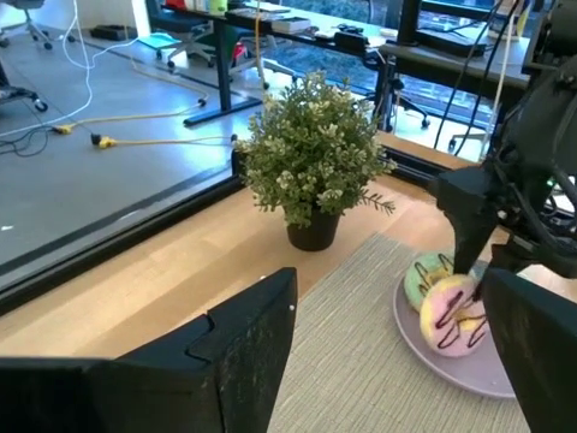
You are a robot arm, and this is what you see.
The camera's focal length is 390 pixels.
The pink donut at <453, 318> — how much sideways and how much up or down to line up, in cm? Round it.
Right 10 centimetres, down 18 centimetres

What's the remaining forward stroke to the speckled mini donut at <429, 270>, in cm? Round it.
31 centimetres

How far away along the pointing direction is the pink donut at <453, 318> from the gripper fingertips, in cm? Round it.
25 centimetres

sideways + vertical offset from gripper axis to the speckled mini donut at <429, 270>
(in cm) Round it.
Right 9 centimetres, down 15 centimetres

